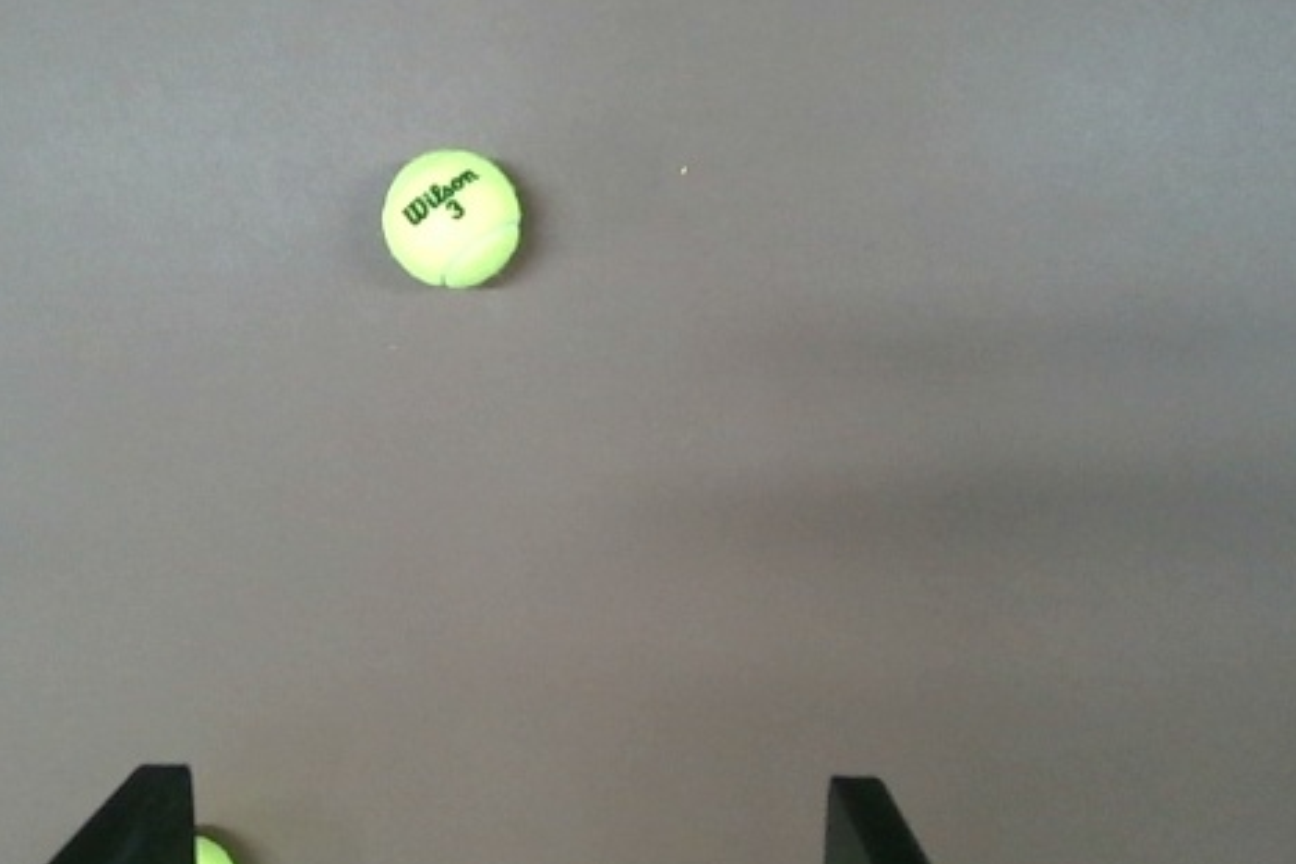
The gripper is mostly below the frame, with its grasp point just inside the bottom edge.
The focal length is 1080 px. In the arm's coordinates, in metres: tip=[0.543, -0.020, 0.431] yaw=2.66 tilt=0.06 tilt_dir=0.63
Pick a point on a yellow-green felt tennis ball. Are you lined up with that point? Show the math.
Yellow-green felt tennis ball: pixel (450, 217)
Where the gripper would land: (582, 430)
Gap right in the image ≈ -0.059 m
Gap up in the image ≈ 0.113 m
Image right, in the arm's axes = (cos(yaw), sin(yaw)) = (cos(2.66), sin(2.66)) = (-0.886, 0.463)
Image up, in the arm's axes = (-sin(yaw), cos(yaw)) = (-0.463, -0.886)
Move = gap right × image right + gap up × image up = -0.059 × (-0.886, 0.463) + 0.113 × (-0.463, -0.886) = (0.000, -0.127) m
Goal = tip + move = (0.543, -0.020) + (0.000, -0.127) = (0.543, -0.147) m
Length of the move = √(0.000² + (-0.127)²) = 0.127 m
Lined up (within 0.02 m)? 0.127 ≥ 0.02, so no
